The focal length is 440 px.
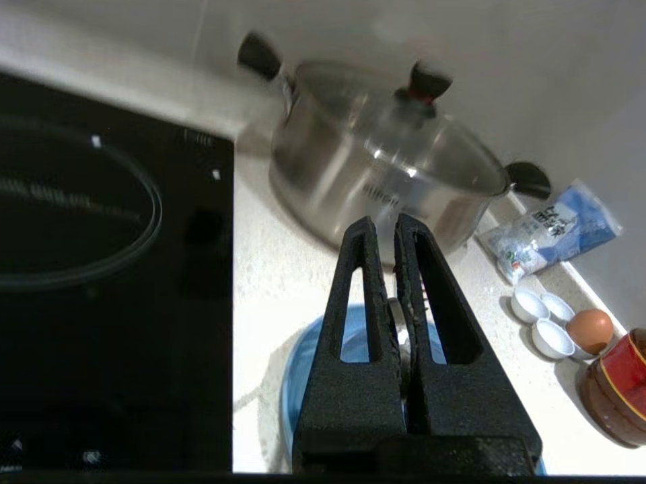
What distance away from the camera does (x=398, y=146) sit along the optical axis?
17.80 inches

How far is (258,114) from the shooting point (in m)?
0.593

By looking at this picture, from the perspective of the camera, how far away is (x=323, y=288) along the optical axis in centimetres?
40.6

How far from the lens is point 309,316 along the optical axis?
14.48 inches

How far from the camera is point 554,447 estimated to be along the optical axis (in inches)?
14.95

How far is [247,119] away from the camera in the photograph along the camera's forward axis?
0.589 meters

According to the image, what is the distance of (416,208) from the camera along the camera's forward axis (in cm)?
41.8
